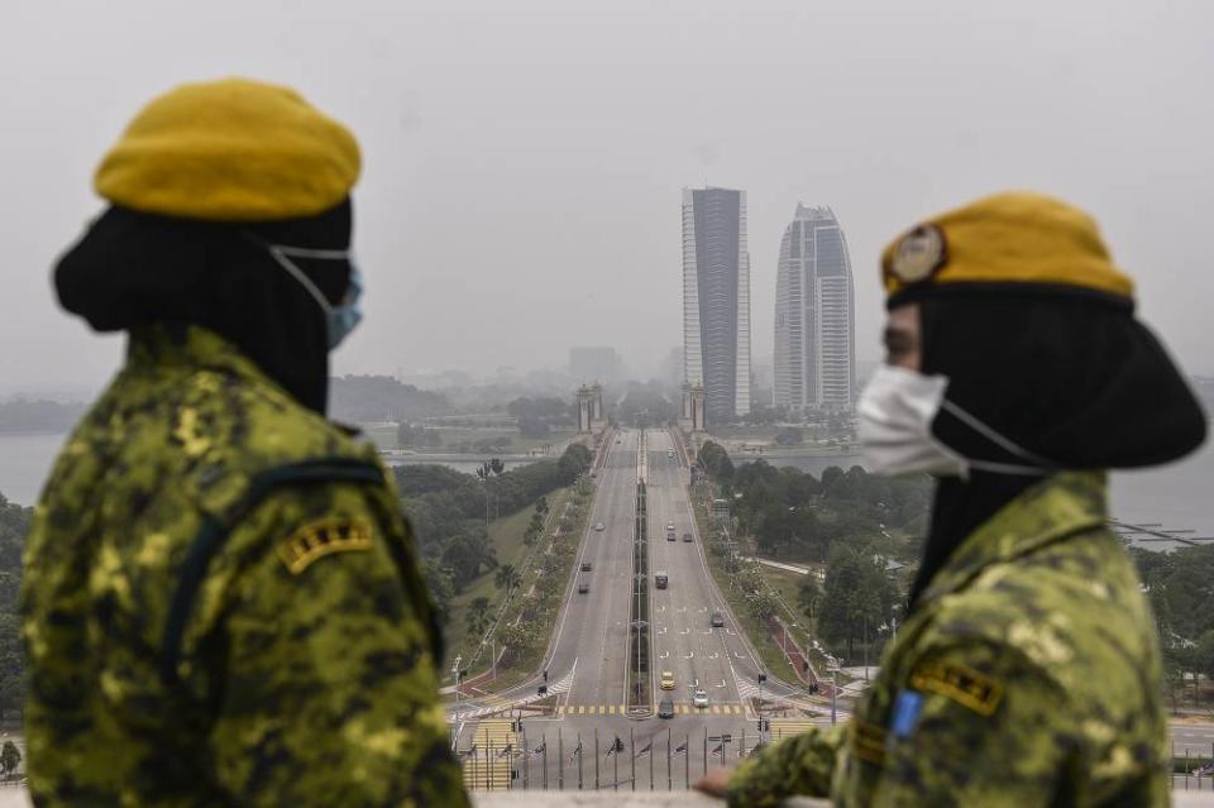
the yellow beret @ x=230, y=154 maximum length ... 0.243m
camera depth of the yellow beret @ x=230, y=154 ... 1.108m
direct distance the black head covering @ x=1045, y=397–the yellow beret @ x=230, y=154 ... 0.848m
